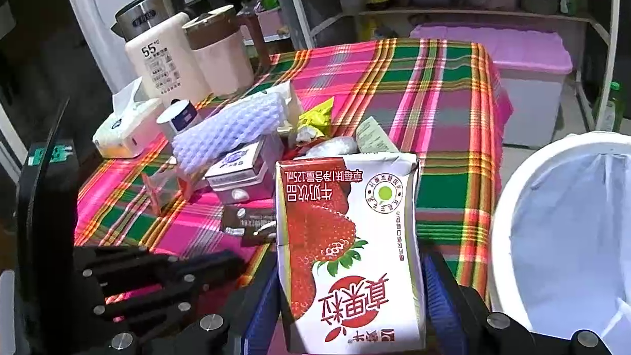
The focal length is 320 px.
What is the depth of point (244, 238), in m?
0.231
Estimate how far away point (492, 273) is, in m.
0.163
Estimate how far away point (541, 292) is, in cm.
24.4
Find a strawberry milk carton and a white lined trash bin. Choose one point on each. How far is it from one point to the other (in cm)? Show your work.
Strawberry milk carton: at (346, 234), depth ≈ 10.6 cm
White lined trash bin: at (612, 238), depth ≈ 23.6 cm
Difference in the image plane ≈ 26.8 cm
Depth difference = 23.6 - 10.6 = 13.0 cm
Distance = √(difference in the image plane² + depth difference²) = √(26.8² + 13.0²) = 29.8 cm
